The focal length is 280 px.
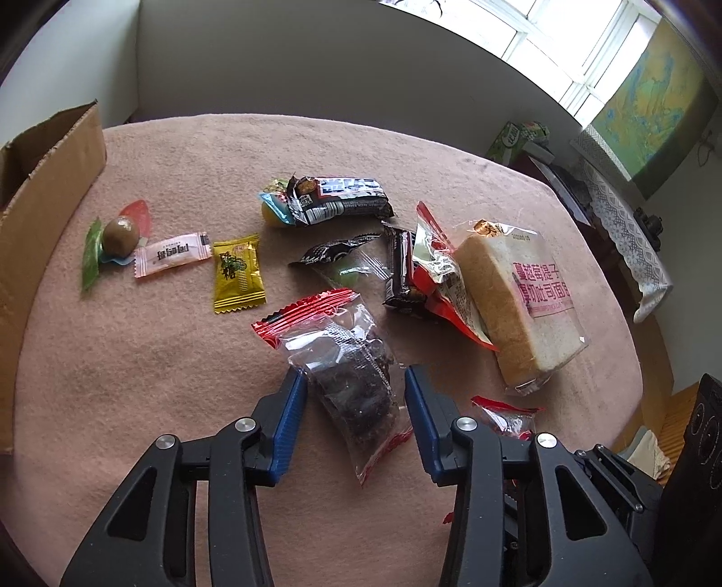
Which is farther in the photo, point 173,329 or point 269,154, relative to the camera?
point 269,154

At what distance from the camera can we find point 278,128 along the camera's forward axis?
0.226 metres

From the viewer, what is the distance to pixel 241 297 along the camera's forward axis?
5.28 inches

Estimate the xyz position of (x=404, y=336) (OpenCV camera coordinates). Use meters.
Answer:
(0.027, 0.020, 0.153)

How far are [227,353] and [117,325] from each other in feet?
0.215

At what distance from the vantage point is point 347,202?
0.169m

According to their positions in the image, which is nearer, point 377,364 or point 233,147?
point 377,364

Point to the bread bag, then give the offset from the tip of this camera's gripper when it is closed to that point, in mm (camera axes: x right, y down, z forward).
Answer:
(520,306), offset (99, -31, 17)

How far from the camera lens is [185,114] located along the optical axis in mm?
486

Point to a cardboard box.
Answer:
(41, 190)

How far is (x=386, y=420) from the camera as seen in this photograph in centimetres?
11.0

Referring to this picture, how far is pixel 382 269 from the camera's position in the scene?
167 mm

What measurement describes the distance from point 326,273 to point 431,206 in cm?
13.3

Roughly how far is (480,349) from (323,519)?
0.134 metres

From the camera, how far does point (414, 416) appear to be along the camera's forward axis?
0.094 meters

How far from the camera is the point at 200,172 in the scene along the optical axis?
0.171 metres

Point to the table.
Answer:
(136,361)

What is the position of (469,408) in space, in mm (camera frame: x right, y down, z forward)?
(64, 62, 141)

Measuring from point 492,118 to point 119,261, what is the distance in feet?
3.246
